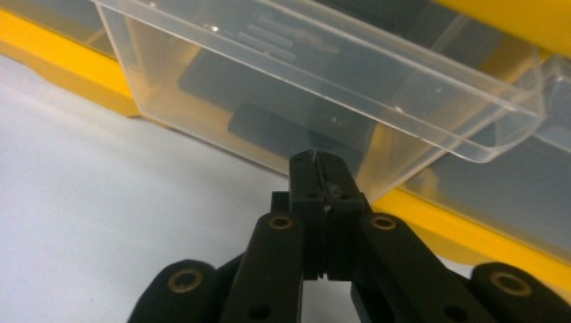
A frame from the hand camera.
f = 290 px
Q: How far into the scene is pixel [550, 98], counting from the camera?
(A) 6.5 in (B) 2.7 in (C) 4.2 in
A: B
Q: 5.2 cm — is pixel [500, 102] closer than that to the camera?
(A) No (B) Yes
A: A
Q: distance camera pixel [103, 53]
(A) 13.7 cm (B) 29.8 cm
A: A
